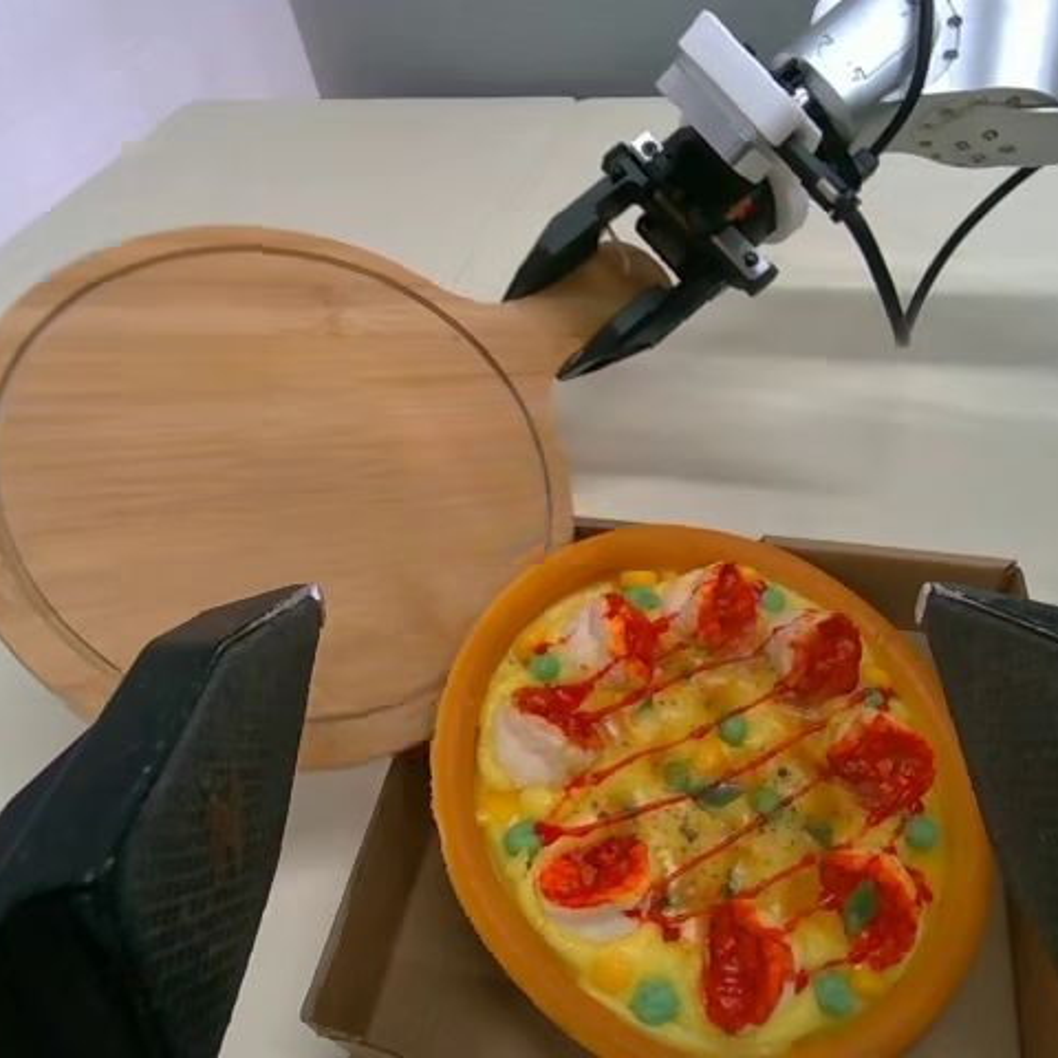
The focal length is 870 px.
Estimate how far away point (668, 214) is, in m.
0.33
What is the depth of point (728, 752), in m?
0.26
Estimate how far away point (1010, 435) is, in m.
0.39
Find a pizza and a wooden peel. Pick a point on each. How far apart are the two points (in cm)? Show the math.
Pizza: at (708, 783), depth ≈ 25.7 cm
Wooden peel: at (214, 417), depth ≈ 27.3 cm
Gap across the image ≈ 18.9 cm
Depth gap = 27.3 − 25.7 = 1.6 cm
Straight-line distance = √(gap across the image² + depth gap²) = √(18.9² + 1.6²) = 19.0 cm
